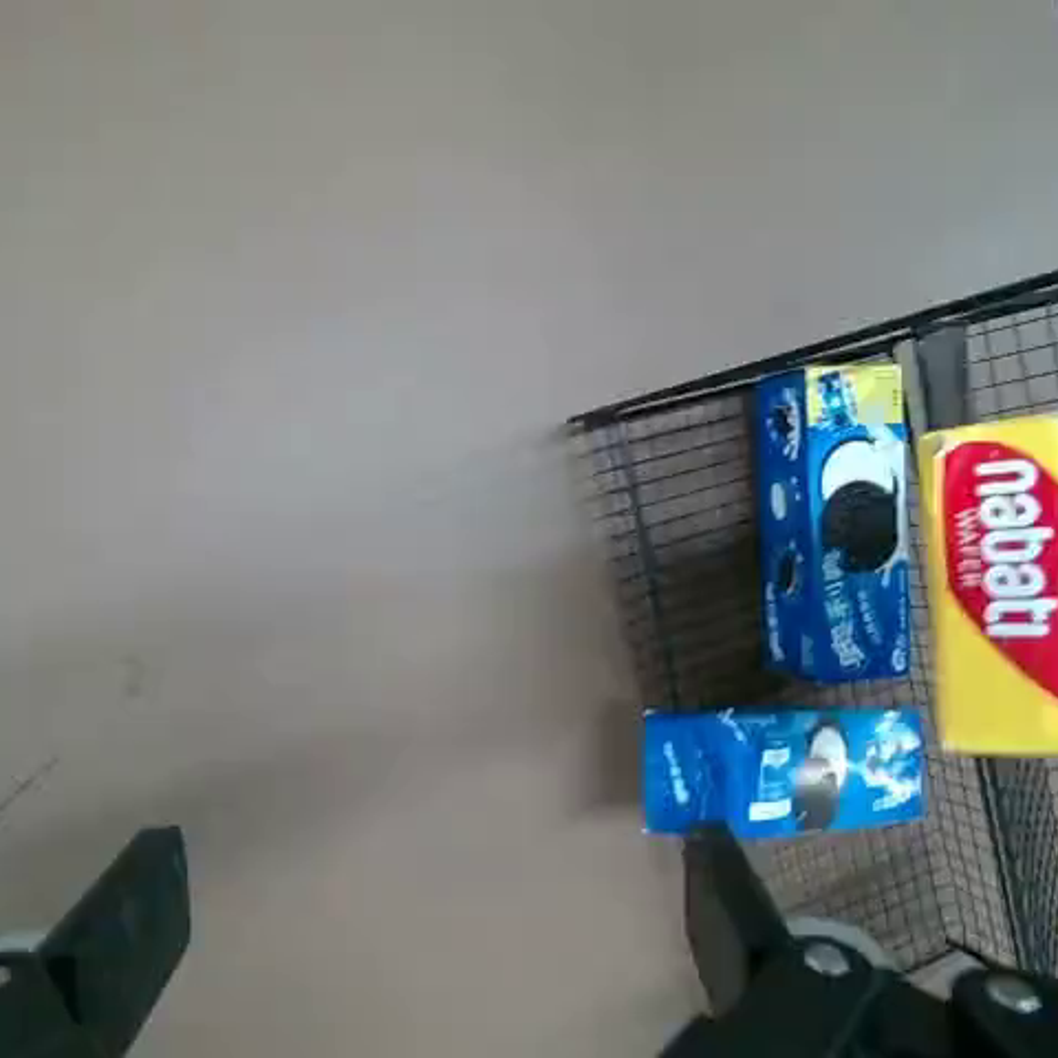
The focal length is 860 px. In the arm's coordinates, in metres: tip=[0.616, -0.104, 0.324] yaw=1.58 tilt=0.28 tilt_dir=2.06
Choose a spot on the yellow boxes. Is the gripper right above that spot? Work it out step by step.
Yellow boxes: pixel (1019, 585)
Going straight down, the gripper lands at: (335, 641)
Gap right in the image: about 0.162 m
Gap up in the image: about 0.040 m
Image right, in the arm's axes = (cos(yaw), sin(yaw)) = (cos(1.58), sin(1.58)) = (-0.009, 1.000)
Image up, in the arm's axes = (-sin(yaw), cos(yaw)) = (-1.000, -0.009)
Move = gap right * image right + gap up * image up = 0.162 * (-0.009, 1.000) + 0.040 * (-1.000, -0.009) = (-0.041, 0.162) m
New position = tip + move = (0.616, -0.104) + (-0.041, 0.162) = (0.575, 0.058) m
Distance to move = sqrt((-0.041)^2 + 0.162^2) = 0.167 m
Lined up (within 0.02 m)? 0.167 >= 0.02, so no
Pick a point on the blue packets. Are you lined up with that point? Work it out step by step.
Blue packets: pixel (836, 521)
Going straight down, the gripper lands at: (335, 641)
Gap right in the image: about 0.265 m
Gap up in the image: about 0.062 m
Image right, in the arm's axes = (cos(yaw), sin(yaw)) = (cos(1.58), sin(1.58)) = (-0.009, 1.000)
Image up, in the arm's axes = (-sin(yaw), cos(yaw)) = (-1.000, -0.009)
Move = gap right * image right + gap up * image up = 0.265 * (-0.009, 1.000) + 0.062 * (-1.000, -0.009) = (-0.064, 0.264) m
New position = tip + move = (0.616, -0.104) + (-0.064, 0.264) = (0.552, 0.160) m
Distance to move = sqrt((-0.064)^2 + 0.264^2) = 0.272 m
Lined up (within 0.02 m)? 0.272 >= 0.02, so no
